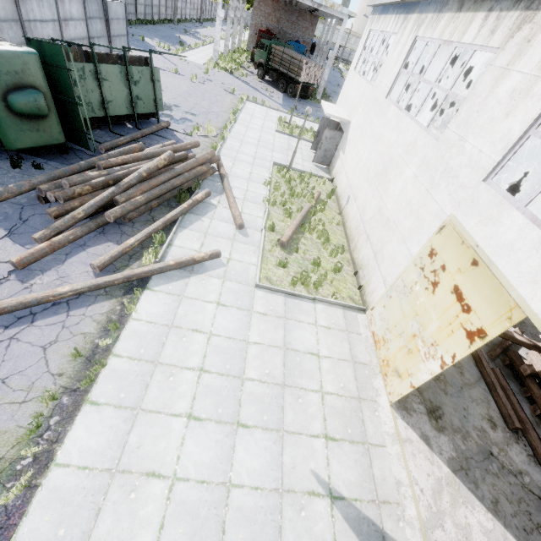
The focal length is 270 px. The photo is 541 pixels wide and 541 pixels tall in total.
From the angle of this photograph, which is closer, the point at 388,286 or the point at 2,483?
the point at 2,483

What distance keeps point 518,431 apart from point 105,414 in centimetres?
1022

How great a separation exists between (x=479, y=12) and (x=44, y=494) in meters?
13.9

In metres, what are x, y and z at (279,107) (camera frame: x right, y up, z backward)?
(0.84, 15.40, -25.59)

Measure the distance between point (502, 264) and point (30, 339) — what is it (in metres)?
9.46

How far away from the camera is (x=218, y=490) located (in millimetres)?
4848

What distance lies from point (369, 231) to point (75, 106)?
11.8 m

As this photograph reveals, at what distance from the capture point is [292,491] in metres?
5.13

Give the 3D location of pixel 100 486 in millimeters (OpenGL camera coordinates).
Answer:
(-2821, -3577, -4480)

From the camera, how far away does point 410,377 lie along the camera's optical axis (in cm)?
634

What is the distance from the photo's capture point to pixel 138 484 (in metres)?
4.62

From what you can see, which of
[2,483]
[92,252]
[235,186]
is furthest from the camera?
[235,186]

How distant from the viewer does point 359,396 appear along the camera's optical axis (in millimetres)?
6895

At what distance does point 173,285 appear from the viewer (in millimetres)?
7766

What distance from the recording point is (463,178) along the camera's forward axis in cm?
621

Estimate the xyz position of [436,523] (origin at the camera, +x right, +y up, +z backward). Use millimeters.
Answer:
(3257, -4965, -5305)

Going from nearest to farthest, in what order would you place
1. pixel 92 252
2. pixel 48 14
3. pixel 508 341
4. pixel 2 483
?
pixel 2 483 → pixel 92 252 → pixel 508 341 → pixel 48 14

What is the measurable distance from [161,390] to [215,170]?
10.2 metres

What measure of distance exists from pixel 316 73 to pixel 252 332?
1249 inches

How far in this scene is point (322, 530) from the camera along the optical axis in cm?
485

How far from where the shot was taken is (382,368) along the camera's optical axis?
743 cm

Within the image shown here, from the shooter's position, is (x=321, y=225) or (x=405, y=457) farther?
(x=321, y=225)

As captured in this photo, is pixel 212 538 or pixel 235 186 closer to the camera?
pixel 212 538
